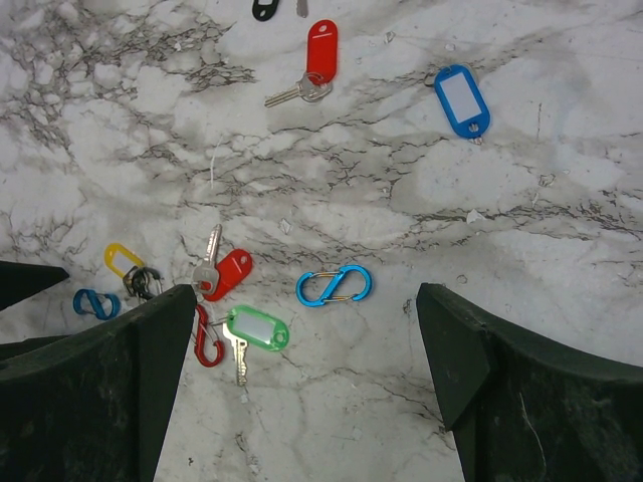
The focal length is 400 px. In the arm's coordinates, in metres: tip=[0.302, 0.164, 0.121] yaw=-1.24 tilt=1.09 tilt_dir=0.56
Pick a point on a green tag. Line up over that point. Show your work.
Green tag: at (256, 327)
Where the gripper would land: (377, 297)
Offset right in the picture ≈ -0.085 m
Offset up in the picture ≈ -0.019 m
Picture right, in the arm's axes = (cos(yaw), sin(yaw)) = (cos(-1.24), sin(-1.24)) = (0.325, -0.946)
Picture up, in the arm's axes = (-sin(yaw), cos(yaw)) = (0.946, 0.325)
Move = offset right × picture right + offset up × picture up = -0.085 × (0.325, -0.946) + (-0.019) × (0.946, 0.325) = (-0.046, 0.074) m
New position = tip + move = (0.302, 0.164) + (-0.046, 0.074) = (0.256, 0.238) m
Distance to move = √((-0.046)² + 0.074²) = 0.087 m
Lined up to begin with (within 0.02 m)? 0.087 ≥ 0.02, so no
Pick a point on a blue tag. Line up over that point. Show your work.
Blue tag: at (462, 100)
Where the gripper would land: (377, 297)
Offset right in the picture ≈ 0.058 m
Offset up in the picture ≈ 0.116 m
Picture right, in the arm's axes = (cos(yaw), sin(yaw)) = (cos(-1.24), sin(-1.24)) = (0.325, -0.946)
Picture up, in the arm's axes = (-sin(yaw), cos(yaw)) = (0.946, 0.325)
Move = offset right × picture right + offset up × picture up = 0.058 × (0.325, -0.946) + 0.116 × (0.946, 0.325) = (0.129, -0.017) m
New position = tip + move = (0.302, 0.164) + (0.129, -0.017) = (0.431, 0.147) m
Distance to move = √(0.129² + (-0.017)²) = 0.130 m
Lined up to begin with (within 0.02 m)? 0.130 ≥ 0.02, so no
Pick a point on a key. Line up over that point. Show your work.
Key: at (310, 87)
Where the gripper would land: (377, 297)
Offset right in the picture ≈ -0.041 m
Offset up in the picture ≈ 0.147 m
Picture right, in the arm's axes = (cos(yaw), sin(yaw)) = (cos(-1.24), sin(-1.24)) = (0.325, -0.946)
Picture up, in the arm's axes = (-sin(yaw), cos(yaw)) = (0.946, 0.325)
Move = offset right × picture right + offset up × picture up = -0.041 × (0.325, -0.946) + 0.147 × (0.946, 0.325) = (0.126, 0.087) m
New position = tip + move = (0.302, 0.164) + (0.126, 0.087) = (0.428, 0.251) m
Distance to move = √(0.126² + 0.087²) = 0.153 m
Lined up to begin with (within 0.02 m)? 0.153 ≥ 0.02, so no
